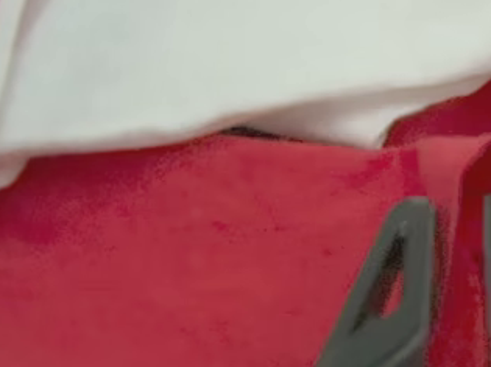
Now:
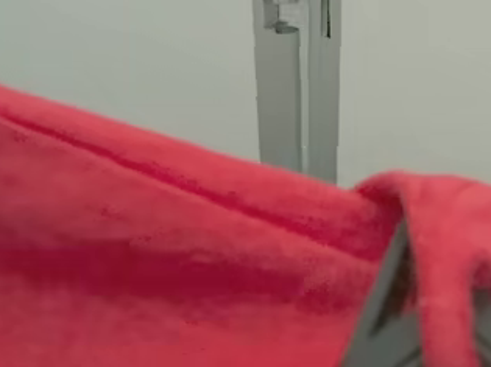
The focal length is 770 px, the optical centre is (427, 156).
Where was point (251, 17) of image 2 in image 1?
out of view
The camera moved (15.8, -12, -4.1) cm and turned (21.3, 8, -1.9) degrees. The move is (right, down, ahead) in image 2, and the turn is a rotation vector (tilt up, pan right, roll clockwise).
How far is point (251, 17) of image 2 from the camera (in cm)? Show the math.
Same point in image 1: out of view, so can't triangulate
Estimated depth ≈ 67.0 cm
